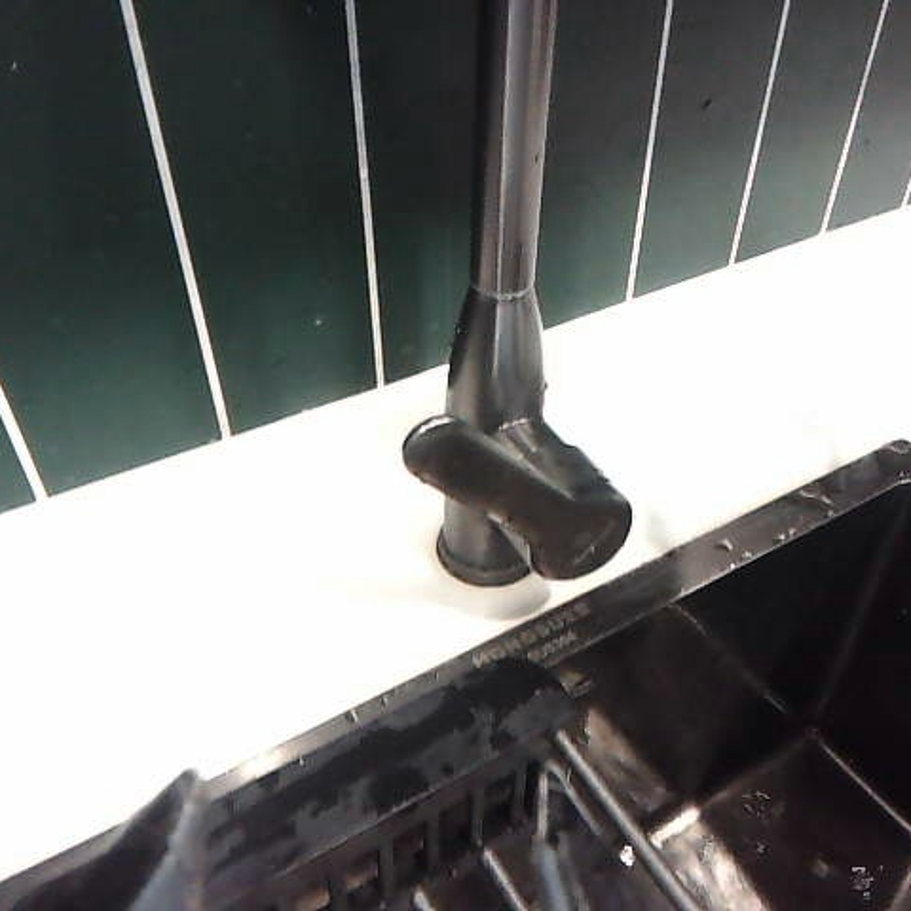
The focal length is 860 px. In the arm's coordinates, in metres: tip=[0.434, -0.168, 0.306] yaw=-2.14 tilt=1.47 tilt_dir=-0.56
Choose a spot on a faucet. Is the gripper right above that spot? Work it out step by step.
Faucet: at (503, 283)
Spot straight below the gripper: below the picture
Gap right in the picture: about 0.021 m
Gap up in the picture: about 0.233 m
Picture right, in the arm's axes = (cos(yaw), sin(yaw)) = (cos(-2.14), sin(-2.14)) = (-0.539, -0.842)
Picture up, in the arm's axes = (-sin(yaw), cos(yaw)) = (0.842, -0.539)
Move = gap right * picture right + gap up * picture up = 0.021 * (-0.539, -0.842) + 0.233 * (0.842, -0.539) = (0.185, -0.143) m
Goal = tip + move = (0.434, -0.168) + (0.185, -0.143) = (0.619, -0.311) m
Distance to move = sqrt(0.185^2 + (-0.143)^2) = 0.234 m
Lined up (within 0.02 m)? 0.234 >= 0.02, so no
